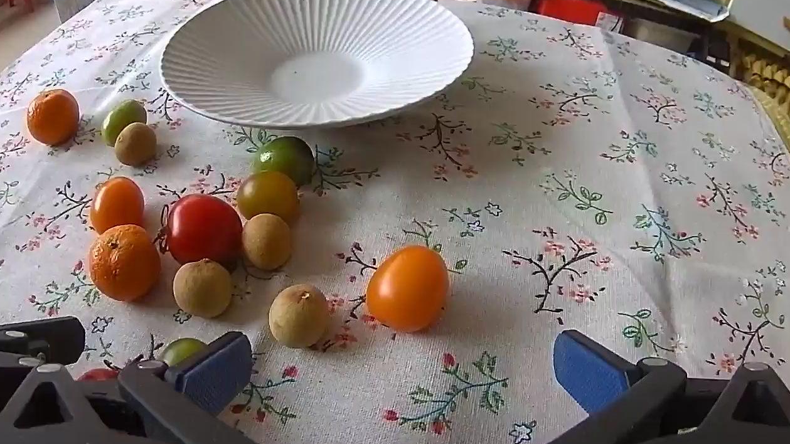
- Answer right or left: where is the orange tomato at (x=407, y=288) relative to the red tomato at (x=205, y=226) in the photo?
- right
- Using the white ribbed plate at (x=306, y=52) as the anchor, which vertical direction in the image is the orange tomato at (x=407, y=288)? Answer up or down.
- down
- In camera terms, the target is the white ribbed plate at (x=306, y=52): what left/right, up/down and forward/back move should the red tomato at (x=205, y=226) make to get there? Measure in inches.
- right: 0.6 in / up: 5.2 in / forward: 5.3 in
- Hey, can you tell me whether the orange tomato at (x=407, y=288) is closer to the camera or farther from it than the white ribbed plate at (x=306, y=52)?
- closer
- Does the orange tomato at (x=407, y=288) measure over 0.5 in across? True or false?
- true
